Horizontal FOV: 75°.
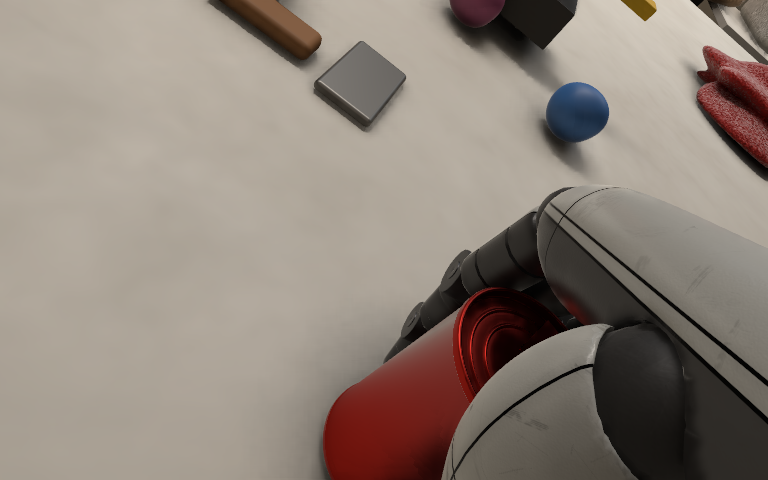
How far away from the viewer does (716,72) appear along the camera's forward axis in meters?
1.002

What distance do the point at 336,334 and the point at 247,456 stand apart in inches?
2.90

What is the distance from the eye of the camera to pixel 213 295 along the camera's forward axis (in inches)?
9.31

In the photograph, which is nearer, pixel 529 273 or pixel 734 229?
pixel 529 273

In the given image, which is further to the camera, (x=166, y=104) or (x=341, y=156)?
(x=341, y=156)

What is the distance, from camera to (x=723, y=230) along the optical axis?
0.109m

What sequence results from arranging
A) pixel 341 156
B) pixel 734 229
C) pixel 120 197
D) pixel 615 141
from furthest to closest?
1. pixel 734 229
2. pixel 615 141
3. pixel 341 156
4. pixel 120 197

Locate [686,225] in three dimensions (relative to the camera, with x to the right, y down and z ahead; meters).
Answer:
(0.066, -0.003, 0.111)

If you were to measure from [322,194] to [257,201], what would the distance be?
4.4 cm

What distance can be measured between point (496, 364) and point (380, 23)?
1.271 feet

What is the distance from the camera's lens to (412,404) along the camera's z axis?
17.1 cm

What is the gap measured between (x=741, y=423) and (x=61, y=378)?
0.208m

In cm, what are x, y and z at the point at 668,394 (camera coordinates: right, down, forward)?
(4.9, 2.7, 8.7)

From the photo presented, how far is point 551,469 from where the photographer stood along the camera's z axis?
9.6cm

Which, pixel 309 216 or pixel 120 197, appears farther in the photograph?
pixel 309 216

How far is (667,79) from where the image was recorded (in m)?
0.909

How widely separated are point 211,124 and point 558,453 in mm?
262

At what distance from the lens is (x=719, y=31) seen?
1.590 metres

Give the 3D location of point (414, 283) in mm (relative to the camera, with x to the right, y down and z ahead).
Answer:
(19, 27, 308)

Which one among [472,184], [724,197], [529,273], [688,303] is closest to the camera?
[688,303]

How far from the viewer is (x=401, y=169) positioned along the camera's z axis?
0.363 metres

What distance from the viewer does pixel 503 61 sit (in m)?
0.567

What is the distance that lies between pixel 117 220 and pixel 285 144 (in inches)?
4.53
